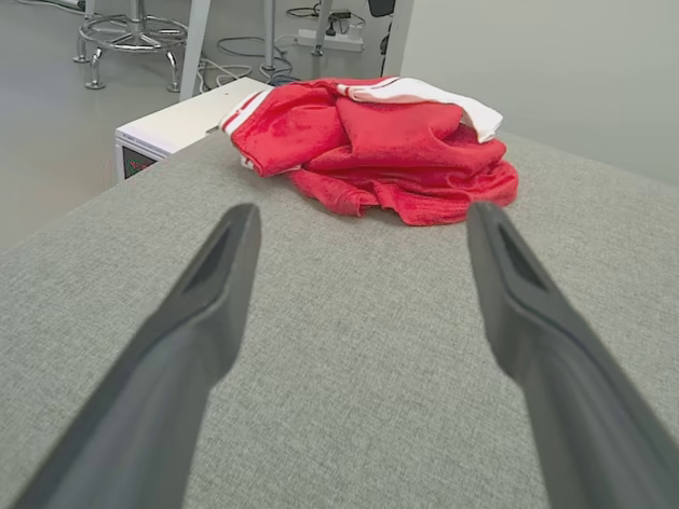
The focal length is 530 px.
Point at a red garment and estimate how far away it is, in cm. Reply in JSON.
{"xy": [393, 155], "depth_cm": 35.2}
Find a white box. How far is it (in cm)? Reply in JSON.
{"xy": [153, 136], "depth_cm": 82.9}
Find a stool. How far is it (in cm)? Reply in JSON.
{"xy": [139, 33], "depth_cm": 139.0}
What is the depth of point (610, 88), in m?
0.69
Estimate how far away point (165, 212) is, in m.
0.36
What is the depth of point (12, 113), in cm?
121.8
